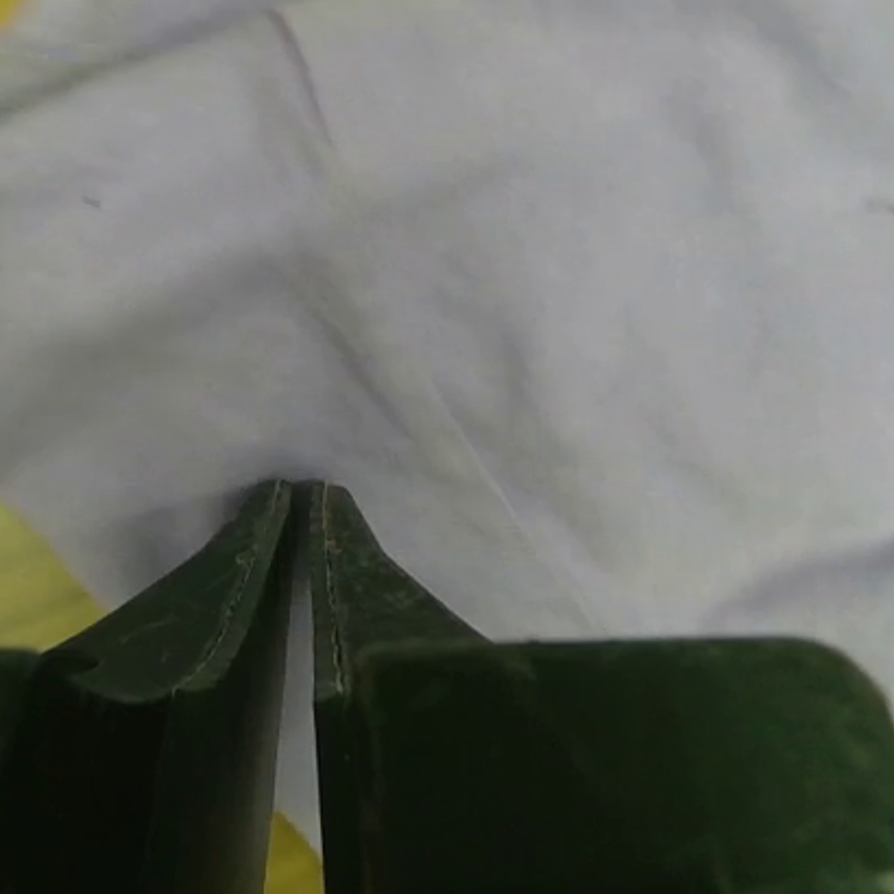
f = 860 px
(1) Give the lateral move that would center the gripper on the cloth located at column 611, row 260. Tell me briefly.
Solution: Probably 57 mm to the right.
